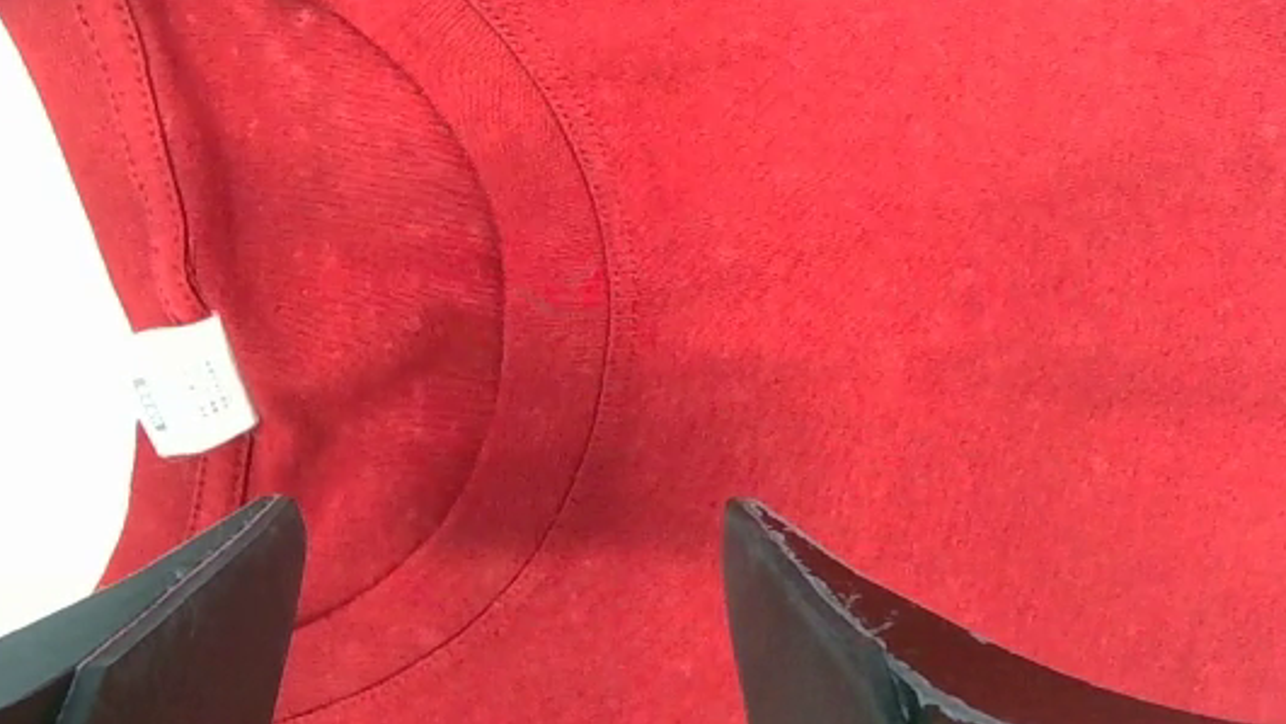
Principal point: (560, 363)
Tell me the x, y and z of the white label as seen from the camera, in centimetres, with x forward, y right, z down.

(18.2, -7.1, 0.8)

